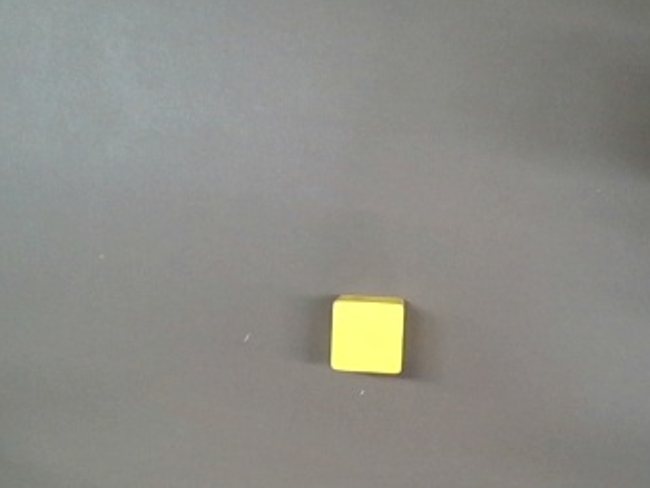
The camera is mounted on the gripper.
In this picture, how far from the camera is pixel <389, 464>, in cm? Approximately 56.6 centimetres
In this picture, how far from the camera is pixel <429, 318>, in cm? Approximately 56.0 centimetres
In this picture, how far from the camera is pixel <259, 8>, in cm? Approximately 57.1 centimetres
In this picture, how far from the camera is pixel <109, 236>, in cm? Approximately 58.8 centimetres
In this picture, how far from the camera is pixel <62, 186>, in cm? Approximately 59.2 centimetres
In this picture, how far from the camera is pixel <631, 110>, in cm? Approximately 54.0 centimetres
